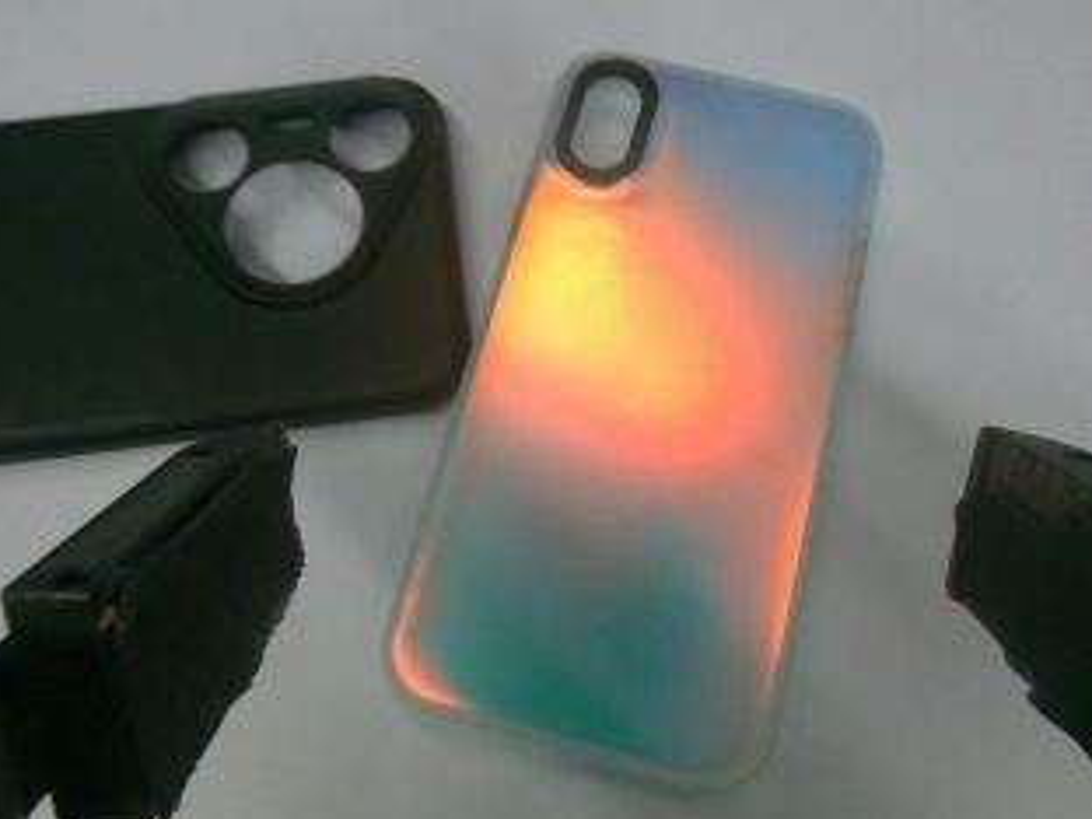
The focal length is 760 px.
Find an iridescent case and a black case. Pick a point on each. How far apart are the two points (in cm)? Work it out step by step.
Iridescent case: at (645, 411), depth ≈ 15.7 cm
Black case: at (68, 271), depth ≈ 15.8 cm
Gap across the image ≈ 12.4 cm
Depth gap = 15.8 − 15.7 = 0.1 cm
Straight-line distance = √(gap across the image² + depth gap²) = √(12.4² + 0.1²) = 12.4 cm
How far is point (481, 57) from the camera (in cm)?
18.3
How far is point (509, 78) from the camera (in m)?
0.182
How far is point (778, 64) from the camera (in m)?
0.183
